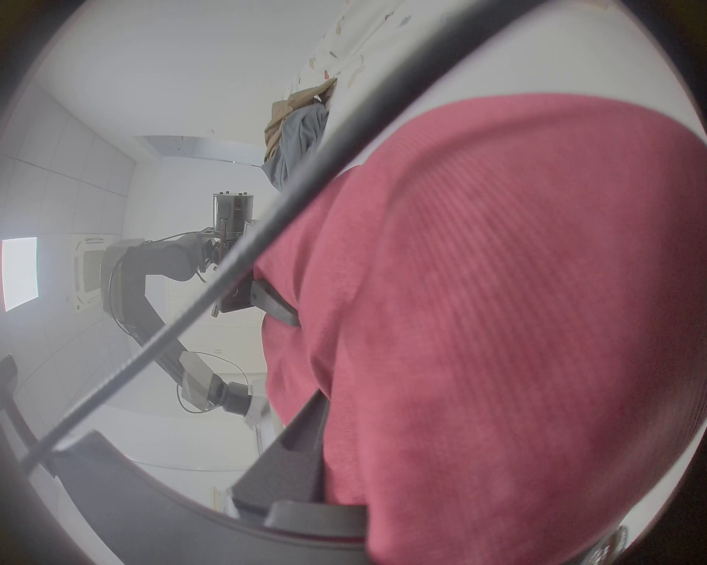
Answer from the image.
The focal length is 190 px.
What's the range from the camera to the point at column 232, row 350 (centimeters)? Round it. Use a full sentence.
The distance from the camera to the point at column 232, row 350 is 247 centimeters.

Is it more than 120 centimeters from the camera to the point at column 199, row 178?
Yes.

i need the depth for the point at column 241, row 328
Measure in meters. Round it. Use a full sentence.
The point at column 241, row 328 lies at roughly 2.55 meters from the camera.

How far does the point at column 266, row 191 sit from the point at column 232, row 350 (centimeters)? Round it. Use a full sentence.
The distance of the point at column 232, row 350 from the point at column 266, row 191 is about 261 centimeters.

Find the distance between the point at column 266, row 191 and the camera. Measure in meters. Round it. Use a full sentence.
The point at column 266, row 191 is at a depth of 2.89 meters.

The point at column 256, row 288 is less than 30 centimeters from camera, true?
Yes.

